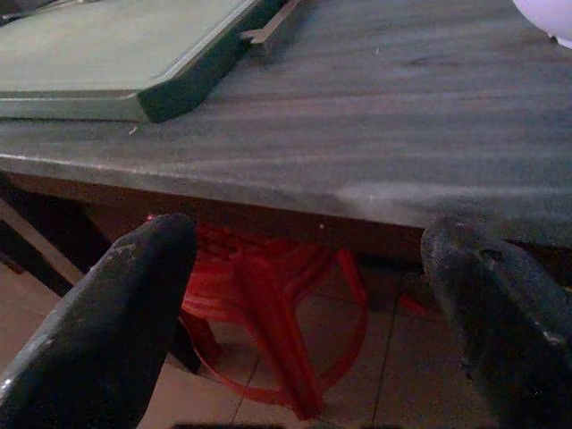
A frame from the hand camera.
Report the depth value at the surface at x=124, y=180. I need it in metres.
0.196 m
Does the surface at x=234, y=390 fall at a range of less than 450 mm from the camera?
no
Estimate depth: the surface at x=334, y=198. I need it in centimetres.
14.8 cm
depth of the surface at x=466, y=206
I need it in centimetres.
12.8 cm
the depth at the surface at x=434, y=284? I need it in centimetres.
9.3 cm
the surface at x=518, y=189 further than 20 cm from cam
no
